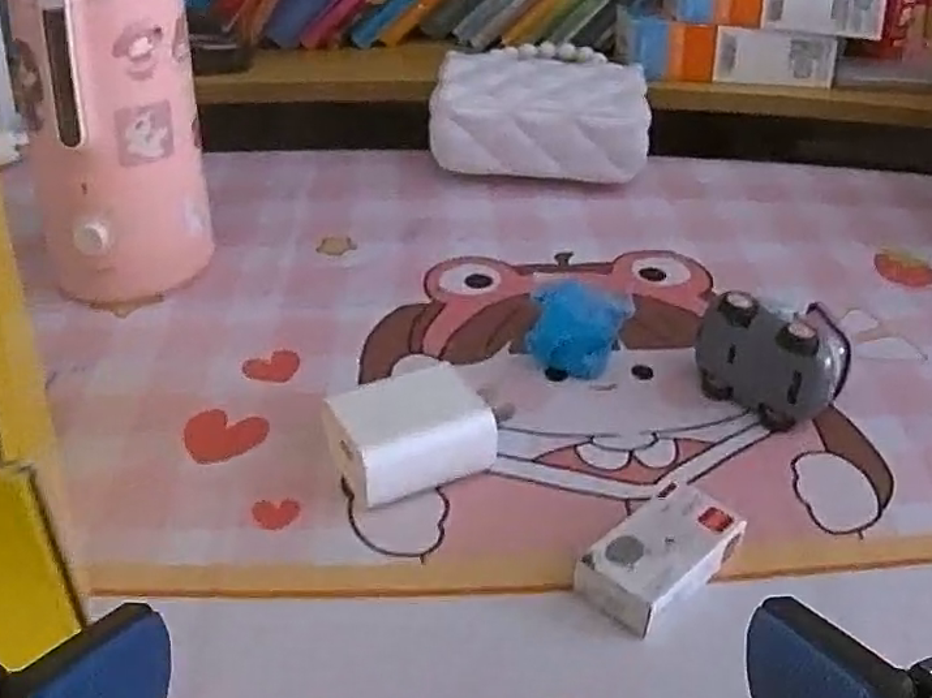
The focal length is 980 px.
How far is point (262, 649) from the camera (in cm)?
28.2
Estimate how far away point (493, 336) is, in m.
0.424
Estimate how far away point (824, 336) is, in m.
0.361
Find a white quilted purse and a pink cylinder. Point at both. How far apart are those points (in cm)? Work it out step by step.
White quilted purse: at (540, 119), depth: about 52.2 cm
Pink cylinder: at (106, 125), depth: about 39.3 cm
Gap in the image plane: about 19.9 cm
Depth gap = 52.2 - 39.3 = 12.9 cm
Straight-line distance = sqrt(gap in the image plane^2 + depth gap^2) = sqrt(19.9^2 + 12.9^2) = 23.7 cm
